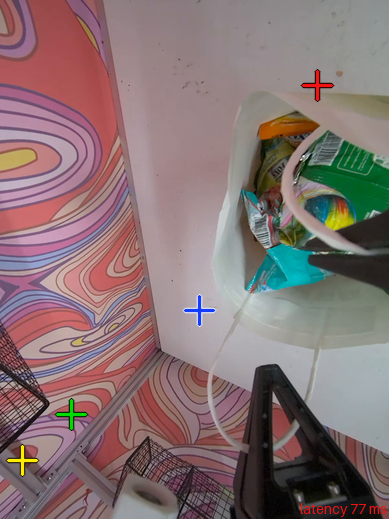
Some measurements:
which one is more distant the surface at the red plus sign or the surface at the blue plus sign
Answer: the surface at the blue plus sign
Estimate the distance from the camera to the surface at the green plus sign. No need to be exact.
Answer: 24 inches
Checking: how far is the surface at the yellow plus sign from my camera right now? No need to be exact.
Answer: 21 inches
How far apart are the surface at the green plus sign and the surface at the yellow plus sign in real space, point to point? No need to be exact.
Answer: 5 inches
